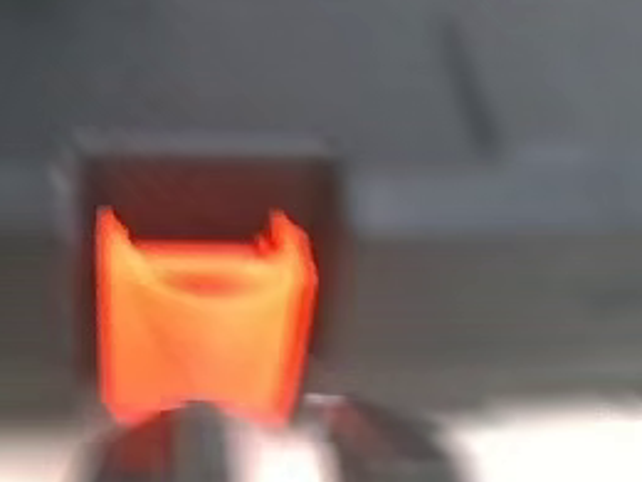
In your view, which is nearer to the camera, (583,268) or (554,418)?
(583,268)

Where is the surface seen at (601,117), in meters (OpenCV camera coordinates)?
(0.042, -0.018, 0.155)

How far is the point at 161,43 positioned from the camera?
0.476 feet

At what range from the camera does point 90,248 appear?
133 millimetres

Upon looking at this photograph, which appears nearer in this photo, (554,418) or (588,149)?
(588,149)

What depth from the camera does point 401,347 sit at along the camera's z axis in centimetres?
15.3

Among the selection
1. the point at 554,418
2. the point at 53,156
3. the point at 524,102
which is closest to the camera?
the point at 53,156

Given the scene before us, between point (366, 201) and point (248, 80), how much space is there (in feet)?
0.085

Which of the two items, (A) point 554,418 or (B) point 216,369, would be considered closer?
(B) point 216,369

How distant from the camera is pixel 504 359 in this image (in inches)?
6.42

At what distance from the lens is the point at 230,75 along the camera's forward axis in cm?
14.3

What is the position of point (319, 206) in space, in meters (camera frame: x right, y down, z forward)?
(-0.001, -0.005, 0.141)

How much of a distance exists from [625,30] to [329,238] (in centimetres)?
6.8

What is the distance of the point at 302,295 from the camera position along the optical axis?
14.3 cm

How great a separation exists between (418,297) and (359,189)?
0.82 inches

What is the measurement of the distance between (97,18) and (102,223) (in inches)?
1.32

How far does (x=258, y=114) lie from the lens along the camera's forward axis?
13.9cm

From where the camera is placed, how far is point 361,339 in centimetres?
14.9

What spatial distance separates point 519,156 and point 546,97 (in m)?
0.015

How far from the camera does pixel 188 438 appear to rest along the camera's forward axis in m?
0.077

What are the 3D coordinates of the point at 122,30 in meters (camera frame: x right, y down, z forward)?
(-0.030, -0.031, 0.145)

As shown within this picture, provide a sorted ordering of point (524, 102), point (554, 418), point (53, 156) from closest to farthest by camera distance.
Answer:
point (53, 156)
point (524, 102)
point (554, 418)

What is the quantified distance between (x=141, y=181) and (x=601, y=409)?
10.9cm
